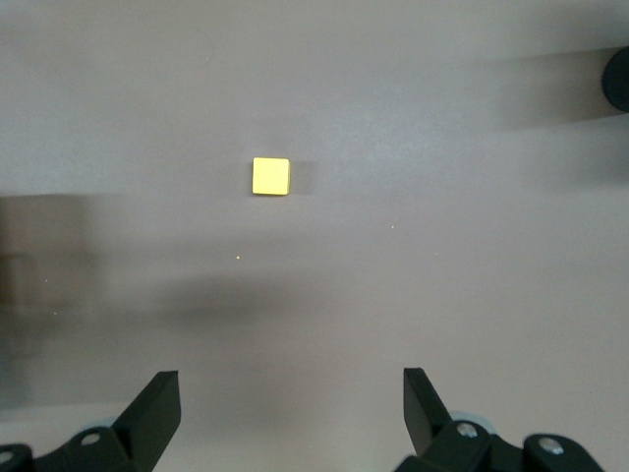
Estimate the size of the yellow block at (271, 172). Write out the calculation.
True span ~ 5.3 cm
Endpoints: (271, 157), (271, 196)
Apparent span = 196 - 157 = 39 px
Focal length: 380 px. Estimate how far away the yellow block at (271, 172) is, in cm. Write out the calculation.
Distance from the camera = focal length * true span / apparent span = 380 * 5.3 / 39 = 51.6 cm
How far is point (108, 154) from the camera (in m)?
0.58
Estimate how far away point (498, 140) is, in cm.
57.3
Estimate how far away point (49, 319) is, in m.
0.62
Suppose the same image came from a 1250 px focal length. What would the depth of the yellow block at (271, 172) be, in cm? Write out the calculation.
Distance from the camera = focal length * true span / apparent span = 1250 * 5.3 / 39 = 169.9 cm
